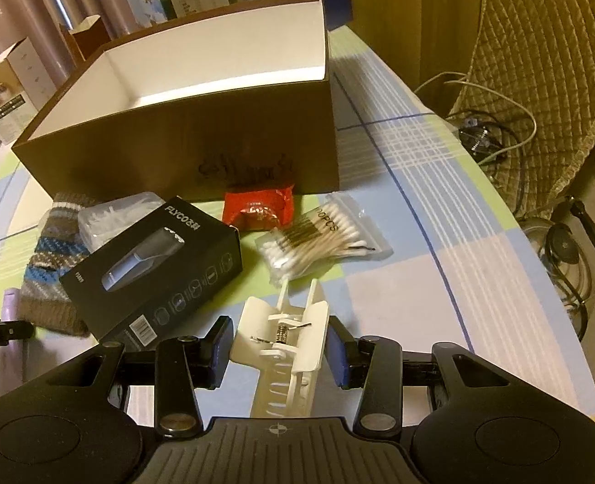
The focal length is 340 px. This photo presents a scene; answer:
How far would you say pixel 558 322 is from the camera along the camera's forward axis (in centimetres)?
20.2

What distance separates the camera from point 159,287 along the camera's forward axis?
8.40 inches

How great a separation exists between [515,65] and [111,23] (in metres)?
1.521

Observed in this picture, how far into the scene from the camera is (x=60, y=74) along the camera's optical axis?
1150 mm

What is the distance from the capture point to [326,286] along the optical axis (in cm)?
25.7

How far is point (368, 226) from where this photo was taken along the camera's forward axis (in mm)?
272

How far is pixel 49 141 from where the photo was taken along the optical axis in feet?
0.847

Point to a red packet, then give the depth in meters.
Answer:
(258, 207), 0.280 meters

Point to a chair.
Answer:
[552,62]

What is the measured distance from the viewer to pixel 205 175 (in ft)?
0.982

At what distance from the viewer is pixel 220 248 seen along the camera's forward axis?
0.796ft

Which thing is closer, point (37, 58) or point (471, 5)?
point (37, 58)

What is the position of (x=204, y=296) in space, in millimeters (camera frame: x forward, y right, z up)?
(249, -70, -41)

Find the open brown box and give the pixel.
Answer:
(186,145)

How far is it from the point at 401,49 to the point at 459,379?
88.3 cm

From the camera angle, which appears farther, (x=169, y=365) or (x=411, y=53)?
(x=411, y=53)

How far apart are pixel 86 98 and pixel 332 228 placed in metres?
0.394

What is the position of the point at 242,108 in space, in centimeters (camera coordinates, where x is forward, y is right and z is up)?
(23.5, -4.0, 9.8)

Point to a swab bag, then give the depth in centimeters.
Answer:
(319, 240), 25.1 centimeters

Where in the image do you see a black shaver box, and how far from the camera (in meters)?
(154, 272), 0.221 meters

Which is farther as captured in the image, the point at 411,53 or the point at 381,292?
the point at 411,53

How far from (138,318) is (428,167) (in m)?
0.285

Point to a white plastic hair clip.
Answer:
(283, 382)
